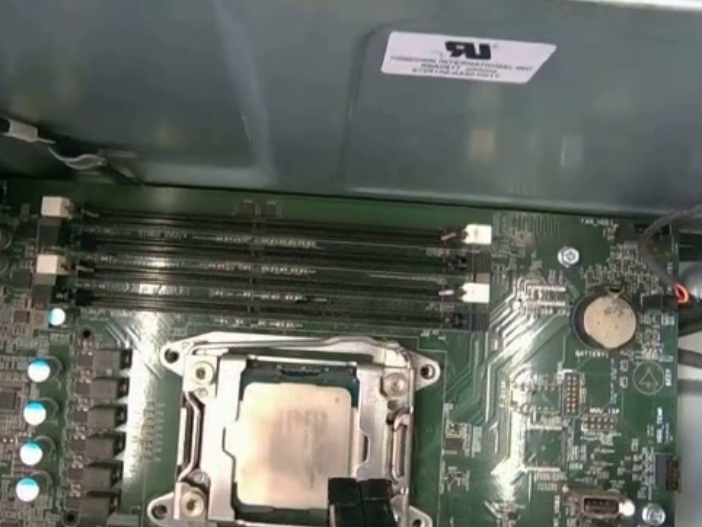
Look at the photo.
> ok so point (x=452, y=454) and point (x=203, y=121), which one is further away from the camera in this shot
point (x=452, y=454)
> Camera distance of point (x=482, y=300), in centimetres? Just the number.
20.2
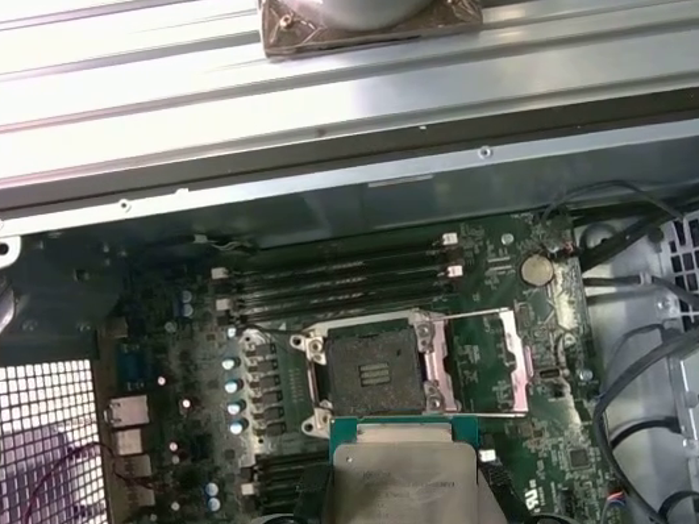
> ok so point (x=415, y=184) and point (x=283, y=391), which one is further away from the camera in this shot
point (x=283, y=391)
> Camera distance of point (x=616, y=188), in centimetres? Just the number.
32.1
